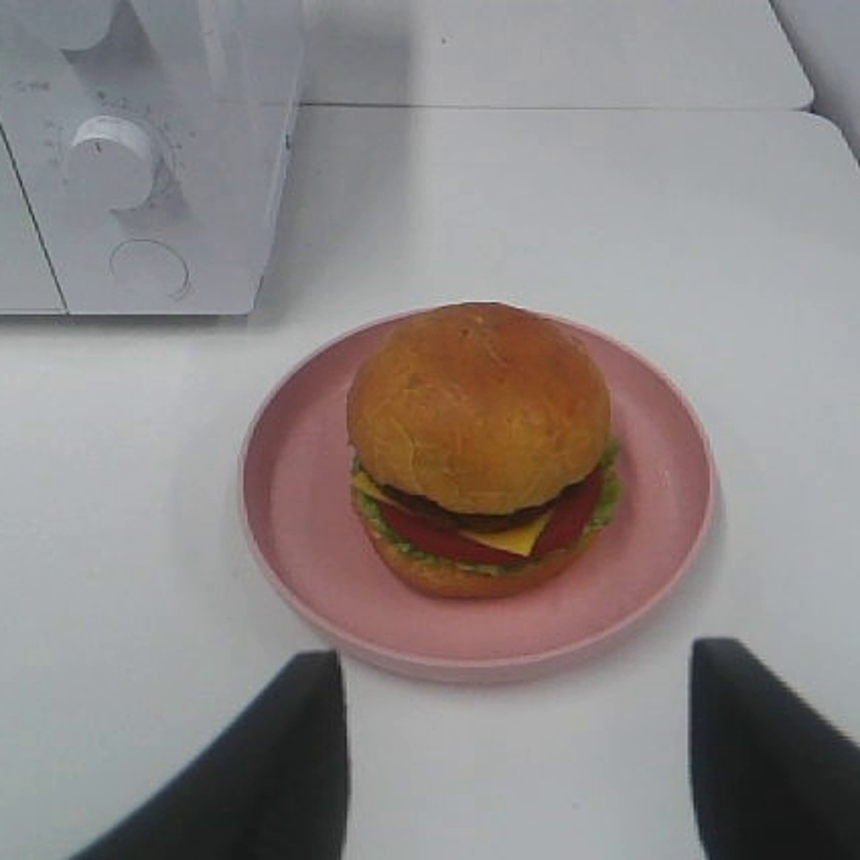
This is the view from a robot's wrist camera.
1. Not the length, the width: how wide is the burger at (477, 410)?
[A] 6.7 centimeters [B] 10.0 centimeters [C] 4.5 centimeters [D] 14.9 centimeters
[B] 10.0 centimeters
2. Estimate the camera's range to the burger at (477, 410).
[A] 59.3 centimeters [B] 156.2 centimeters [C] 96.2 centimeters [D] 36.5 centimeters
[D] 36.5 centimeters
